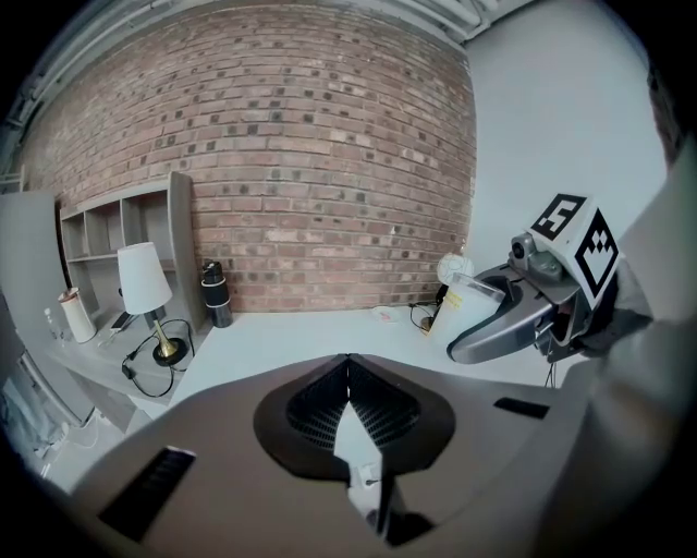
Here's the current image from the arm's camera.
Depth reading at the surface at (210, 231)? No need to be exact. 51 centimeters.
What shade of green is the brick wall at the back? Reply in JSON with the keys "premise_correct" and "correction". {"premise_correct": false, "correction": "The brick wall is not green; it is reddish-brown with some darker bricks."}
Distance of the cup seen at (467, 296) from the lens? No need to be exact. 12 centimeters.
Between the surface at (210, 231) and the cup seen at (467, 296), what's the distance? No need to be exact. 76 centimeters.
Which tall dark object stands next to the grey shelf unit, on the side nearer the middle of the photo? A black and grey bottle stands next to the shelf unit.
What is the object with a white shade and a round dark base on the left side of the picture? It is a table lamp.
